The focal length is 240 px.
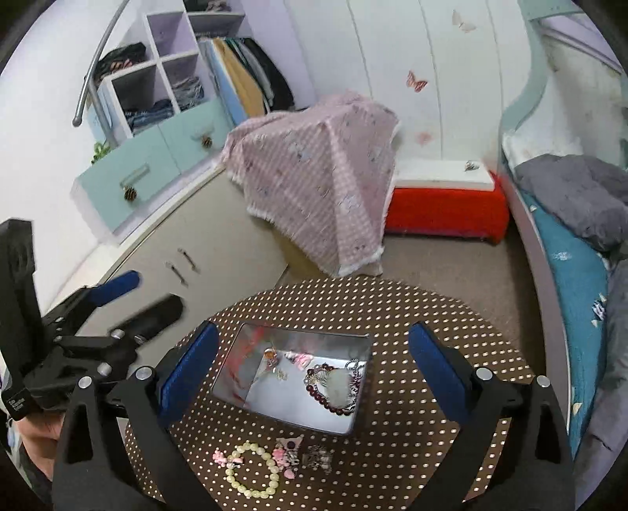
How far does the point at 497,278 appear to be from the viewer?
985 mm

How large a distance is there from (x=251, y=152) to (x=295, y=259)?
60.3 centimetres

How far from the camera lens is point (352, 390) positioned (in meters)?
0.224

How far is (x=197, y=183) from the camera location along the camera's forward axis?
0.823m

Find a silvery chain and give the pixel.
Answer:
[355, 365]

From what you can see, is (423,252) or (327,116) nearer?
(327,116)

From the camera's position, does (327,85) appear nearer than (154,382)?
No

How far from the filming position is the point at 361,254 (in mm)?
909

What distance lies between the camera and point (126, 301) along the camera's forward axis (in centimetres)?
58.1

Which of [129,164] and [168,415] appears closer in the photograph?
[168,415]

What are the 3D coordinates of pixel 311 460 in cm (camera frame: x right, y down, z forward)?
(-0.1, 20.5, 18.1)

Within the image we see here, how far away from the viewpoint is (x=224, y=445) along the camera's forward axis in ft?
0.678

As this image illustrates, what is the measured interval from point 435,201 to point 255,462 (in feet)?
4.175

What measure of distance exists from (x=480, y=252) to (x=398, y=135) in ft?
2.759

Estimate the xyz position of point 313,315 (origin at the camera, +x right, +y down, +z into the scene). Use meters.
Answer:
(0.000, 0.080, 0.324)

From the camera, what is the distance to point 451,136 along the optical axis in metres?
1.129

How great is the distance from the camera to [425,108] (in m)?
1.089

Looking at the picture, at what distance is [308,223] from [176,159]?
61.2 centimetres
